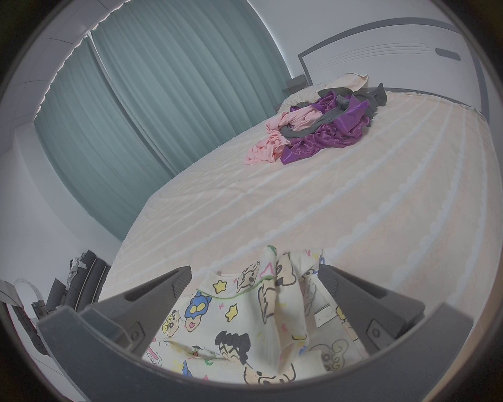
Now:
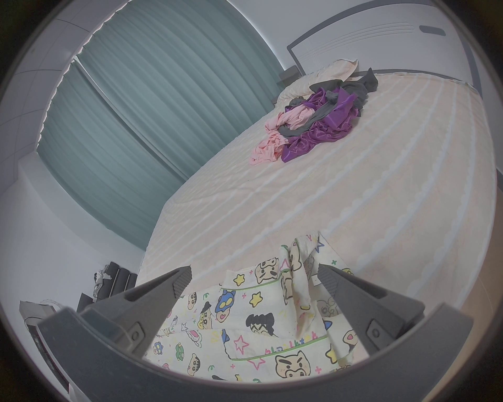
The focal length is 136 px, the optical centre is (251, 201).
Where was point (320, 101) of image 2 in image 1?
[330, 105]
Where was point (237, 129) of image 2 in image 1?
[236, 130]
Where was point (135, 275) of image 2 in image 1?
[110, 268]
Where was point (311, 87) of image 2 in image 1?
[320, 92]
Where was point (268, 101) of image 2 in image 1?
[271, 107]
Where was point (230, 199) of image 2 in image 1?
[217, 198]
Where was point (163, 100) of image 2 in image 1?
[166, 89]
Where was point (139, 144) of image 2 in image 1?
[133, 131]
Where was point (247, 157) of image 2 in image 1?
[242, 156]
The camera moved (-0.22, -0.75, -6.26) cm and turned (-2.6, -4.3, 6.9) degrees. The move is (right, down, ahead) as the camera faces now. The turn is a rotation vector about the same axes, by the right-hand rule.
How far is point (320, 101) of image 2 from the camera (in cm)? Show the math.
In image 1: (330, 105)
Lens distortion: too large to triangulate
Estimated depth: about 36.1 cm
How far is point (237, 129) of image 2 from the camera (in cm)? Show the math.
In image 1: (236, 130)
Lens distortion: too large to triangulate
Estimated depth: about 143.2 cm
